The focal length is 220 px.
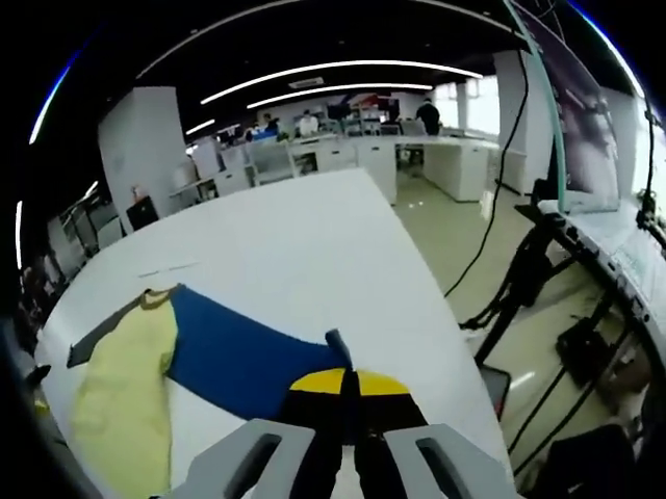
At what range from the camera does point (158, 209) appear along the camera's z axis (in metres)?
2.03

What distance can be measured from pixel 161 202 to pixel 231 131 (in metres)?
2.95

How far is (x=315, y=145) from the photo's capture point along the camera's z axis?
193.5 centimetres

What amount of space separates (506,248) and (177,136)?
179.39 inches

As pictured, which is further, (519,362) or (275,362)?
(519,362)

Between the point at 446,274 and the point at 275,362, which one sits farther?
the point at 446,274

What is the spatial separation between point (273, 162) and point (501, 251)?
231.7 centimetres

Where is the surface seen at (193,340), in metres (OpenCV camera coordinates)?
(-0.206, 0.100, 0.238)

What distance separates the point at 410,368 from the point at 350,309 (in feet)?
0.34

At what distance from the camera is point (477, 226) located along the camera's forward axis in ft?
6.18

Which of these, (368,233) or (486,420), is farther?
(368,233)

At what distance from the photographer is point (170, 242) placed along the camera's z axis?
0.51 meters

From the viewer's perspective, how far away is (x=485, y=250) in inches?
62.59

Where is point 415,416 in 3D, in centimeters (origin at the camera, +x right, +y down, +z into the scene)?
(2.5, 5.3, 6.3)

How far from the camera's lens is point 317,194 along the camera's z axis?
0.55 metres

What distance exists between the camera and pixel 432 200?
238.9cm

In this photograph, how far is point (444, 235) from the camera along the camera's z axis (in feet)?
5.96

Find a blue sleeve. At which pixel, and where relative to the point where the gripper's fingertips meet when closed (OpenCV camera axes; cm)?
(245,359), offset (-12.3, 4.9, 8.9)
